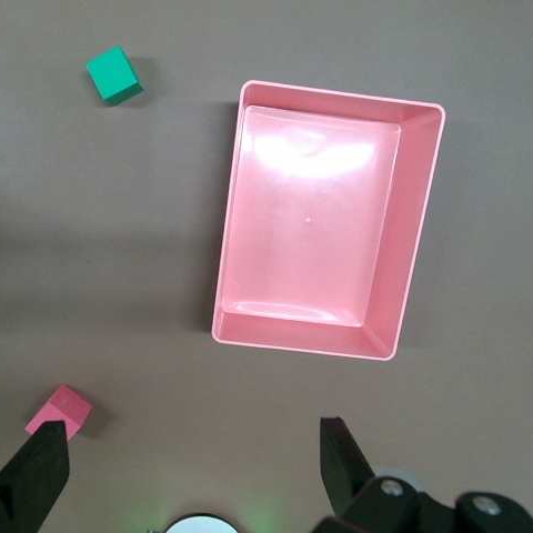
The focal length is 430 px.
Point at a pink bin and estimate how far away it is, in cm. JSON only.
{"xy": [334, 167], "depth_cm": 60.4}
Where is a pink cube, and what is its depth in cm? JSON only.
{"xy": [68, 408], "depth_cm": 64.0}
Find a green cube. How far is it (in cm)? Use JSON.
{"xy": [112, 72], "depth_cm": 53.2}
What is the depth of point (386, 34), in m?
0.568
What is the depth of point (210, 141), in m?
0.600
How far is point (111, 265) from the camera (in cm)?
64.0
